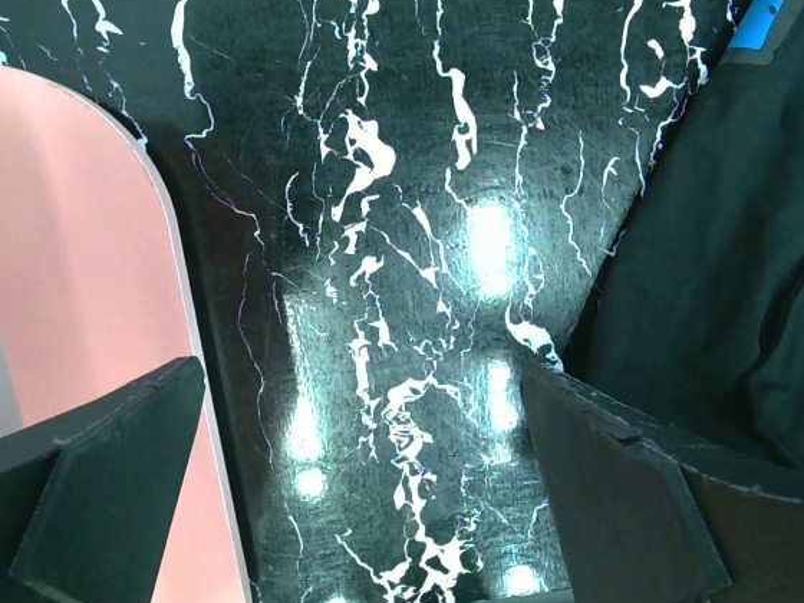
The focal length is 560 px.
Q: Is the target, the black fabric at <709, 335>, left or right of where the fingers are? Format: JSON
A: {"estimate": "right"}
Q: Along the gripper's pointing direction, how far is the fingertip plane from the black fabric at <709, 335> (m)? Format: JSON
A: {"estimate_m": 0.118}
